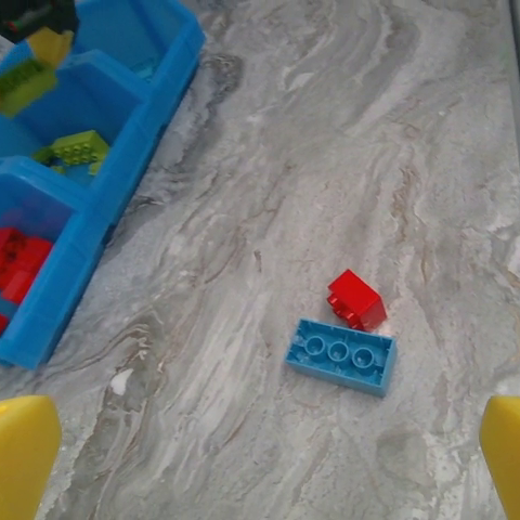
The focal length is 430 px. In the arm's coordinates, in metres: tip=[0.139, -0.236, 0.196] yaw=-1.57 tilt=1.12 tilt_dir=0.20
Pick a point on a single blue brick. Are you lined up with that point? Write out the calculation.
Single blue brick: pixel (340, 354)
Going straight down, the gripper lands at: (394, 508)
Offset right in the image ≈ -0.017 m
Offset up in the image ≈ 0.087 m
Image right, in the arm's axes = (cos(yaw), sin(yaw)) = (cos(-1.57), sin(-1.57)) = (0.001, -1.000)
Image up, in the arm's axes = (-sin(yaw), cos(yaw)) = (1.000, 0.001)
Move = offset right * image right + offset up * image up = -0.017 * (0.001, -1.000) + 0.087 * (1.000, 0.001) = (0.087, 0.017) m
New position = tip + move = (0.139, -0.236) + (0.087, 0.017) = (0.226, -0.219) m
Length of the move = sqrt(0.087^2 + 0.017^2) = 0.089 m
Lined up (within 0.02 m)? 0.089 >= 0.02, so no
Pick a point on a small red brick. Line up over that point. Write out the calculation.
Small red brick: pixel (355, 299)
Going straight down, the gripper lands at: (394, 508)
Offset right in the image ≈ 0.000 m
Offset up in the image ≈ 0.114 m
Image right, in the arm's axes = (cos(yaw), sin(yaw)) = (cos(-1.57), sin(-1.57)) = (0.001, -1.000)
Image up, in the arm's axes = (-sin(yaw), cos(yaw)) = (1.000, 0.001)
Move = offset right * image right + offset up * image up = 0.000 * (0.001, -1.000) + 0.114 * (1.000, 0.001) = (0.114, 0.000) m
New position = tip + move = (0.139, -0.236) + (0.114, 0.000) = (0.253, -0.236) m
Length of the move = sqrt(0.114^2 + 0.000^2) = 0.114 m
Already lined up (within 0.02 m)? 0.114 >= 0.02, so no
